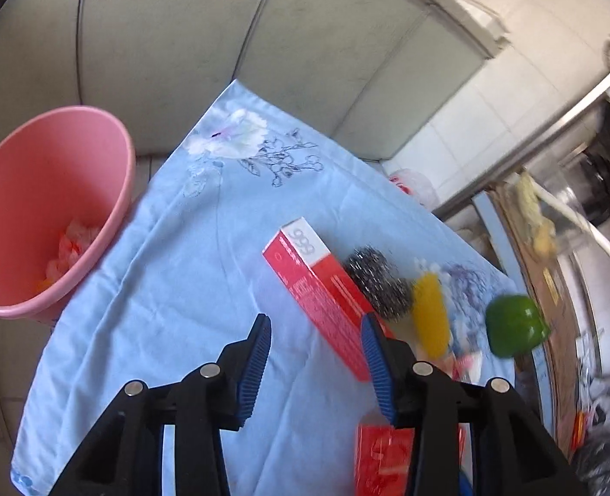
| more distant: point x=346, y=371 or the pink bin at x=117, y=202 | point x=346, y=371 |
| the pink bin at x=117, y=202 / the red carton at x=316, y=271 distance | 6.3 in |
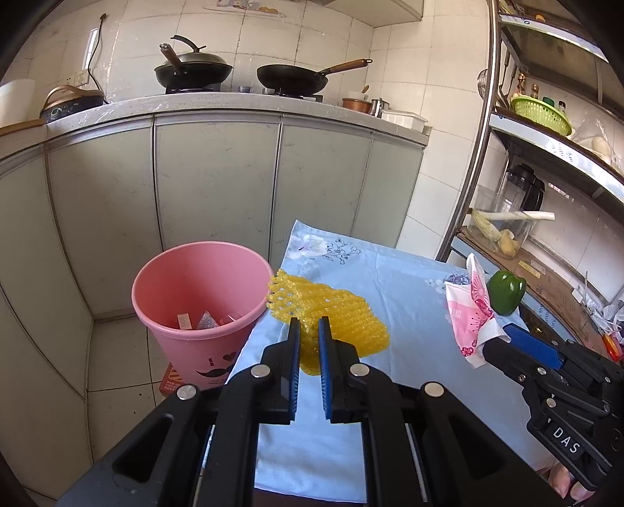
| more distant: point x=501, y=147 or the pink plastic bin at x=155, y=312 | point x=501, y=147 |
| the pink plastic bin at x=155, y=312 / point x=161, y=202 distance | 17.3 in |
